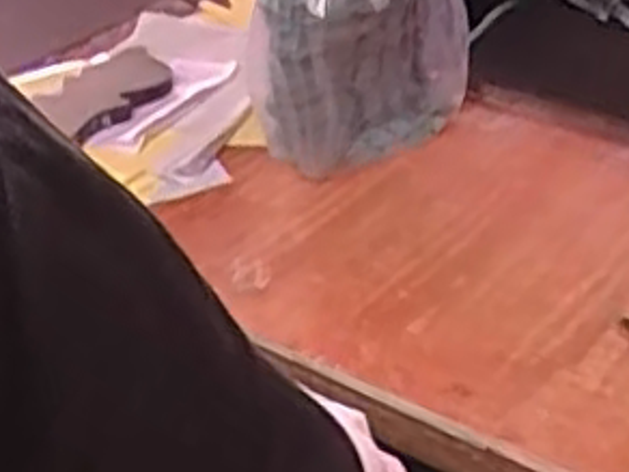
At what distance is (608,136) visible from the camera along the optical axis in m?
1.312

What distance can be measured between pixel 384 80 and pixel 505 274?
269 mm

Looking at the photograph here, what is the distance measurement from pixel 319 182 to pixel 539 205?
222mm

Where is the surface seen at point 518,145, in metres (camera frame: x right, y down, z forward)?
(0.211, -0.094, 1.285)

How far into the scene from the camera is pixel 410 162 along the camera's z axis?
4.022 feet

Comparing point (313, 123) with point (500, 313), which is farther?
point (313, 123)

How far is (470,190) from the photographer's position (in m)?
1.220

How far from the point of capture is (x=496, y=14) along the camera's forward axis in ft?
9.537

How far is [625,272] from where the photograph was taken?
1.083m

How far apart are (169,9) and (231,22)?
0.399ft

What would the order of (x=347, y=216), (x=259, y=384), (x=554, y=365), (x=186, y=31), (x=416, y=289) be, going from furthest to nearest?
(x=186, y=31) > (x=347, y=216) > (x=416, y=289) > (x=554, y=365) > (x=259, y=384)

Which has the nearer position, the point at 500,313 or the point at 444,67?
the point at 500,313

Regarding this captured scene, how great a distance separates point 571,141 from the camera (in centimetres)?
131.2

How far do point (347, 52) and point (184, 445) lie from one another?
971mm

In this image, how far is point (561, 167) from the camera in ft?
4.110

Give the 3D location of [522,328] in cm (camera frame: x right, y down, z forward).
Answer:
(17.6, 7.9, 105.6)

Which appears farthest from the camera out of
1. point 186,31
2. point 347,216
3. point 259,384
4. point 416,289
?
point 186,31

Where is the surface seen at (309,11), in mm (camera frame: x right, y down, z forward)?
(-5, -207, 1148)

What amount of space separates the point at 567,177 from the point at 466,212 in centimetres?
11.8

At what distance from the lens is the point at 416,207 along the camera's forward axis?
4.000 feet

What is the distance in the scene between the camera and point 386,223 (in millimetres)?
1235

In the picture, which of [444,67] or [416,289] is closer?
[416,289]

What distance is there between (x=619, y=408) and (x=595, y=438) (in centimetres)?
3.1
